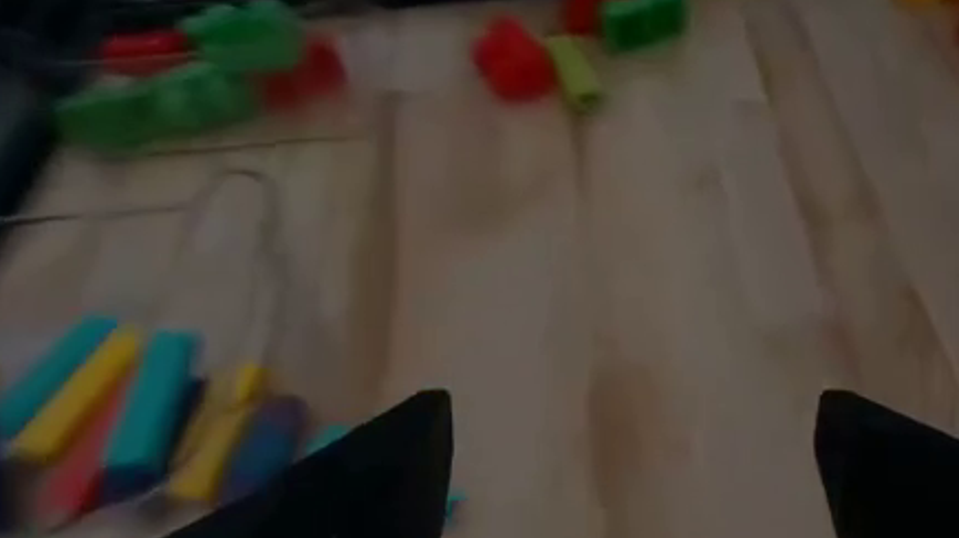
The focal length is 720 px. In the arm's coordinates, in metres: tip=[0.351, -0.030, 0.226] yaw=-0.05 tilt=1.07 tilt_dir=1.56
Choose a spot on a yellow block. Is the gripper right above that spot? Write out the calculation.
Yellow block: at (42, 439)
Spot straight below the gripper: below the picture
Offset right in the picture: about -0.294 m
Offset up in the picture: about 0.122 m
Picture right, in the arm's axes = (cos(yaw), sin(yaw)) = (cos(-0.05), sin(-0.05)) = (0.999, -0.050)
Picture up, in the arm's axes = (-sin(yaw), cos(yaw)) = (0.050, 0.999)
Move = offset right * picture right + offset up * picture up = -0.294 * (0.999, -0.050) + 0.122 * (0.050, 0.999) = (-0.288, 0.137) m
Goal = tip + move = (0.351, -0.030) + (-0.288, 0.137) = (0.063, 0.107) m
Distance to move = sqrt((-0.288)^2 + 0.137^2) = 0.319 m
Lined up (within 0.02 m)? 0.319 >= 0.02, so no
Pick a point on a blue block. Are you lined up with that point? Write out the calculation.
Blue block: at (18, 404)
Spot straight below the gripper: below the picture
Offset right in the picture: about -0.318 m
Offset up in the picture: about 0.143 m
Picture right, in the arm's axes = (cos(yaw), sin(yaw)) = (cos(-0.05), sin(-0.05)) = (0.999, -0.050)
Picture up, in the arm's axes = (-sin(yaw), cos(yaw)) = (0.050, 0.999)
Move = offset right * picture right + offset up * picture up = -0.318 * (0.999, -0.050) + 0.143 * (0.050, 0.999) = (-0.311, 0.159) m
Goal = tip + move = (0.351, -0.030) + (-0.311, 0.159) = (0.040, 0.129) m
Distance to move = sqrt((-0.311)^2 + 0.159^2) = 0.349 m
Lined up (within 0.02 m)? 0.349 >= 0.02, so no
